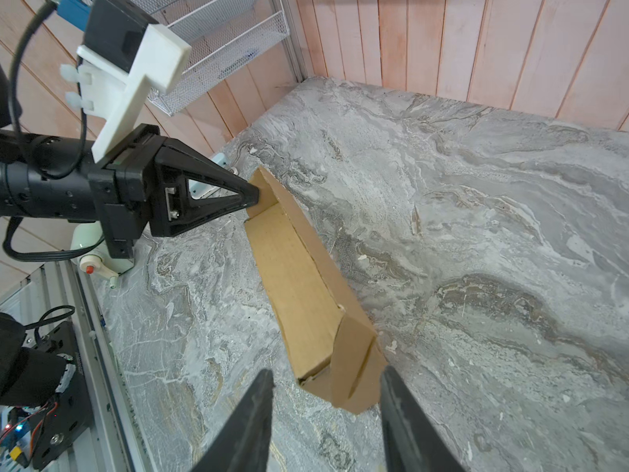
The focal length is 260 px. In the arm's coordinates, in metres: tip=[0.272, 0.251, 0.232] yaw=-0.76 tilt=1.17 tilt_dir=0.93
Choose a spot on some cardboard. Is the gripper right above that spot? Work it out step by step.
Cardboard: at (337, 359)
Spot straight below the gripper: (387, 438)
Offset right in the picture ~ -0.013 m
Offset up in the picture ~ 0.025 m
Picture right, in the arm's axes = (cos(yaw), sin(yaw)) = (cos(-0.76), sin(-0.76)) = (0.725, -0.689)
Picture up, in the arm's axes = (-sin(yaw), cos(yaw)) = (0.689, 0.725)
Move = offset right * picture right + offset up * picture up = -0.013 * (0.725, -0.689) + 0.025 * (0.689, 0.725) = (0.008, 0.027) m
New position = tip + move = (0.272, 0.251) + (0.008, 0.027) = (0.280, 0.278) m
Length of the move = sqrt(0.008**2 + 0.027**2) = 0.028 m
Lined up (within 0.02 m)? 0.028 >= 0.02, so no
